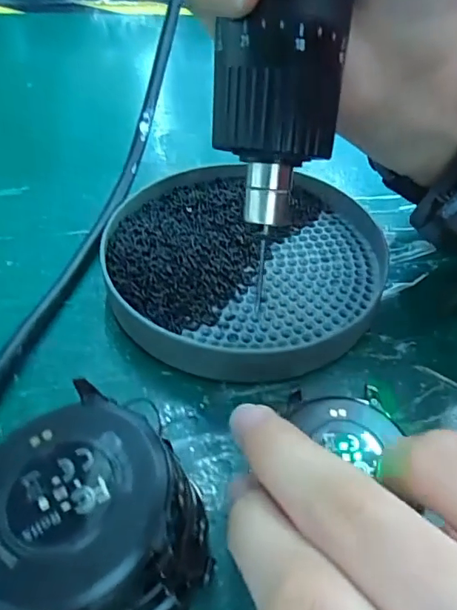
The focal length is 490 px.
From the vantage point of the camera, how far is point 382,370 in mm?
177

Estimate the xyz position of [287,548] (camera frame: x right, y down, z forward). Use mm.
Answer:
(12, 47, 94)

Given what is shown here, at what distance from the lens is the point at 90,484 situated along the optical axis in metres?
0.107

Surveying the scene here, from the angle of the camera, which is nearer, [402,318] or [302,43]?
[302,43]

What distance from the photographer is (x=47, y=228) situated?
0.230m

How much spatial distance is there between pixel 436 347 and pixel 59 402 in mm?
141

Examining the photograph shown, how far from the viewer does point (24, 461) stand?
11.2cm

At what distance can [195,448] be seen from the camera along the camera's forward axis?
156 millimetres

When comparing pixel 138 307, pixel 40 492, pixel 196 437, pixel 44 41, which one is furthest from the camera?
pixel 44 41

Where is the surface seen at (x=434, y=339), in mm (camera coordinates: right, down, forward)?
(83, 14, 189)

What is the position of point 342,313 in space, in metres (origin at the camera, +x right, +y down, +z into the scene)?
(0.045, 0.003, 0.186)

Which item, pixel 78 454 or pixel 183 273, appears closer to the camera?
pixel 78 454

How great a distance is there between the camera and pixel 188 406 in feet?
0.548

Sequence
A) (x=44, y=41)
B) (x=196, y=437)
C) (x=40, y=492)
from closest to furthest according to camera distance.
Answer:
1. (x=40, y=492)
2. (x=196, y=437)
3. (x=44, y=41)

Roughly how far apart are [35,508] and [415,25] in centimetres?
14.8

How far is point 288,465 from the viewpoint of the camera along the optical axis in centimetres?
10.6

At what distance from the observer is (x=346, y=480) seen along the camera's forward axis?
0.095 m

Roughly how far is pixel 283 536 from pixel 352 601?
0.062ft

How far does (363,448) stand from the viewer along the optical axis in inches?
5.69

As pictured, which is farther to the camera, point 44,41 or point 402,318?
point 44,41

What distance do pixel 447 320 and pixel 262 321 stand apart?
0.261 ft

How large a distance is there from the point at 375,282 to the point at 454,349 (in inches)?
1.60

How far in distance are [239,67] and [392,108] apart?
52 mm
